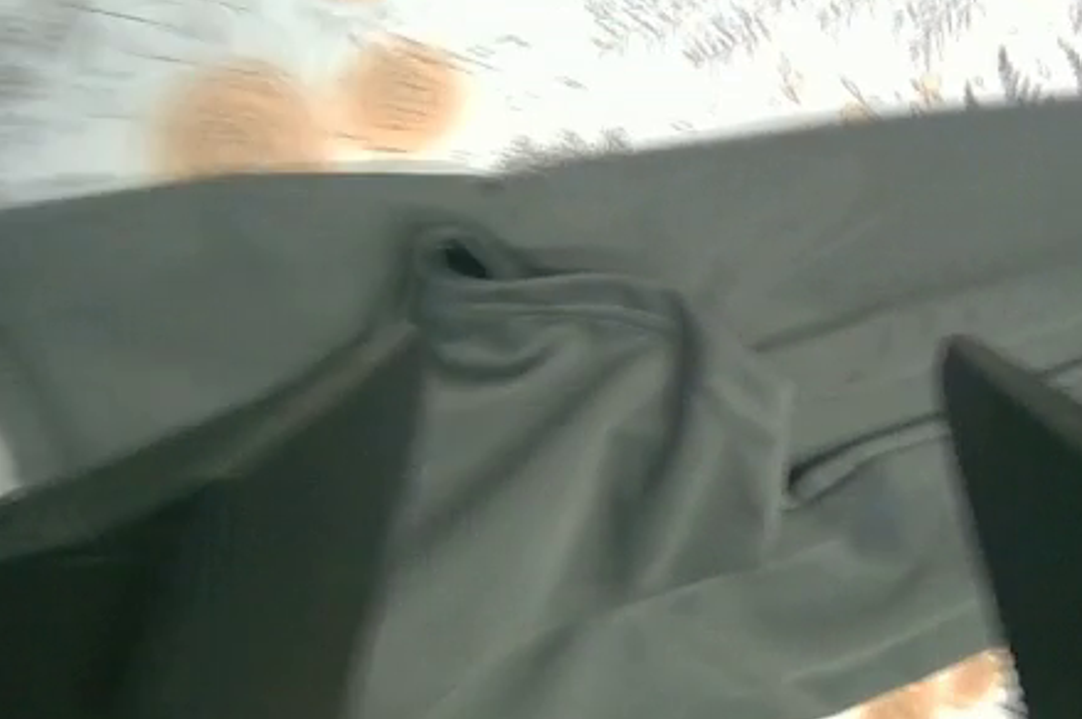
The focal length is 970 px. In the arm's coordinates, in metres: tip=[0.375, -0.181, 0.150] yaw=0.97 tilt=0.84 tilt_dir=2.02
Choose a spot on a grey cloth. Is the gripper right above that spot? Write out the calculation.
Grey cloth: pixel (679, 542)
Going straight down, the gripper lands at: (452, 232)
Gap right in the image ≈ 0.059 m
Gap up in the image ≈ -0.094 m
Image right, in the arm's axes = (cos(yaw), sin(yaw)) = (cos(0.97), sin(0.97)) = (0.565, 0.825)
Image up, in the arm's axes = (-sin(yaw), cos(yaw)) = (-0.825, 0.565)
Move = gap right · image right + gap up · image up = 0.059 · (0.565, 0.825) + (-0.094) · (-0.825, 0.565) = (0.111, -0.004) m
Target = tip + move = (0.375, -0.181) + (0.111, -0.004) = (0.486, -0.185) m
Distance to move = √(0.111² + (-0.004)²) = 0.111 m
Lined up (within 0.02 m)? 0.111 ≥ 0.02, so no
